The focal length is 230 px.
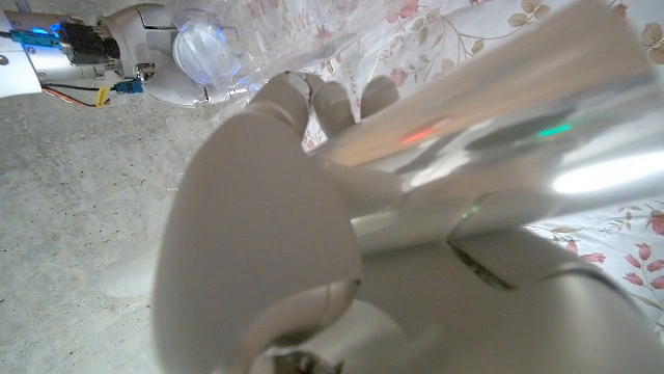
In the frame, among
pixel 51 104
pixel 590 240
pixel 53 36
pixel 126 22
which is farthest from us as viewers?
pixel 51 104

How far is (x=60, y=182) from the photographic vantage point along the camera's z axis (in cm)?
53.0

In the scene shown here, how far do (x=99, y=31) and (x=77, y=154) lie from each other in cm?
47.1

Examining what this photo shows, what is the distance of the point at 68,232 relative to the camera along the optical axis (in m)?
0.545

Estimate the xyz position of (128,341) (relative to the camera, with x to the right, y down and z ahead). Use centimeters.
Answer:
(-54.4, 37.4, 63.3)

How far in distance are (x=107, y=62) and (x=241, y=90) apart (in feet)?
0.477

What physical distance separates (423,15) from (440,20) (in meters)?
0.031

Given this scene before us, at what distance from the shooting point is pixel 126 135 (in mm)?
604

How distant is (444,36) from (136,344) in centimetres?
99.7

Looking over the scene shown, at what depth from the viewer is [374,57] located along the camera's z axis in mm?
483

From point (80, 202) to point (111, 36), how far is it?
0.497 m

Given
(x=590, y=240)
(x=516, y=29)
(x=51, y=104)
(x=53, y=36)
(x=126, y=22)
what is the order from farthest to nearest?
(x=51, y=104), (x=590, y=240), (x=516, y=29), (x=126, y=22), (x=53, y=36)

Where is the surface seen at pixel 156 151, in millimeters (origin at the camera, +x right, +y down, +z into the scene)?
(-479, -107, 649)

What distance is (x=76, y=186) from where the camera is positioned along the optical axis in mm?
547

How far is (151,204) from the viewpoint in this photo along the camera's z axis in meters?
0.651

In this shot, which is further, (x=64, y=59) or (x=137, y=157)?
(x=137, y=157)

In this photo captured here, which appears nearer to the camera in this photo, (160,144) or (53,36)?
(53,36)

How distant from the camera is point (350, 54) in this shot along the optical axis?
0.521 meters

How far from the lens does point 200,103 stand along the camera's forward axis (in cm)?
31.0

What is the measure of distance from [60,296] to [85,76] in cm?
58.1

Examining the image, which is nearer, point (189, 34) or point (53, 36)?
point (53, 36)

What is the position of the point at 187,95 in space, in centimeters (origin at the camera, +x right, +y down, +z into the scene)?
(-18.3, -11.7, 30.3)

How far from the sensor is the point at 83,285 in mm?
569
